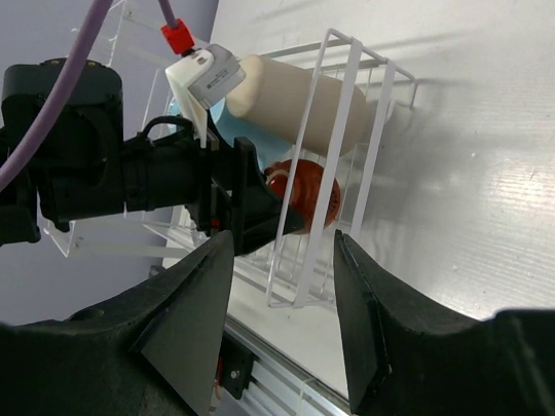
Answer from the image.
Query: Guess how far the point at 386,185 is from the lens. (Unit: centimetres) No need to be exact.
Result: Maybe 44 centimetres.
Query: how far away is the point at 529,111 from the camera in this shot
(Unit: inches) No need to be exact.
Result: Looks like 13 inches.
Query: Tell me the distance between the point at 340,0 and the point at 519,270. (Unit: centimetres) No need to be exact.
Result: Close to 42 centimetres.
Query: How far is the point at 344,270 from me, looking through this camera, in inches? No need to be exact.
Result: It's 4 inches away.
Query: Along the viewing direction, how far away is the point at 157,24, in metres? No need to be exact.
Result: The point at 157,24 sits about 0.48 metres away.
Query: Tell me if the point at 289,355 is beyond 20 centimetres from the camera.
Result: yes
